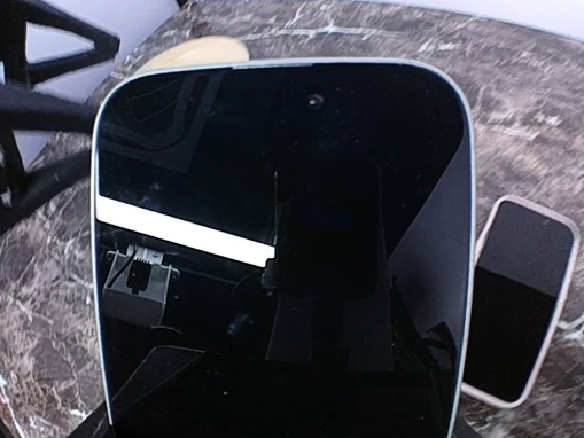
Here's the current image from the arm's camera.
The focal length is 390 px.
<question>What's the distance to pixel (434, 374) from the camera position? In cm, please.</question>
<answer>From the viewpoint of this photo, pixel (434, 374) is 7.3 centimetres away.</answer>
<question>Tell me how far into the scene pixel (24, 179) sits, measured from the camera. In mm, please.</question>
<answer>The range from the camera to pixel (24, 179) is 135 millimetres.</answer>
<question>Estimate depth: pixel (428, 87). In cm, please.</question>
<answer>Pixel (428, 87) is at a depth of 7.1 centimetres.</answer>
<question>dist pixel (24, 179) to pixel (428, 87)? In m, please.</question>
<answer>distance from pixel (24, 179) to pixel (428, 87) is roughly 0.150 metres</answer>
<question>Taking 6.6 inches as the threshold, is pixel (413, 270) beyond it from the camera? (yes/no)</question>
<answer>No.</answer>
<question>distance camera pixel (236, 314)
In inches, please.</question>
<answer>Pixel (236, 314) sits 2.9 inches from the camera.</answer>
